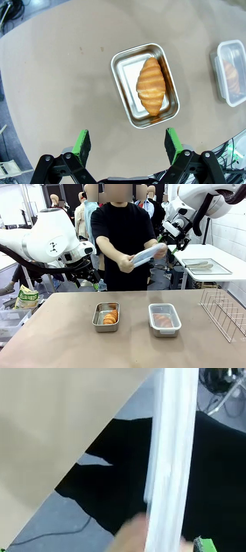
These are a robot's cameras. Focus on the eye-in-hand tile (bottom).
In camera coordinates, the surface at (134, 369) has a depth of 56.2 centimeters.
The distance from the camera to the surface at (30, 410) is 45.9 centimeters.
The distance from the surface at (64, 405) to the surface at (37, 535) is 125.8 centimeters.
The photo places the surface at (37, 535) at a depth of 159.8 centimeters.
In camera coordinates, the surface at (123, 401) has a depth of 56.5 centimeters.
Straight-line distance, the surface at (66, 380) to the surface at (134, 369): 14.0 centimeters.
The z-distance from the camera to the surface at (64, 405) is 49.5 centimeters.
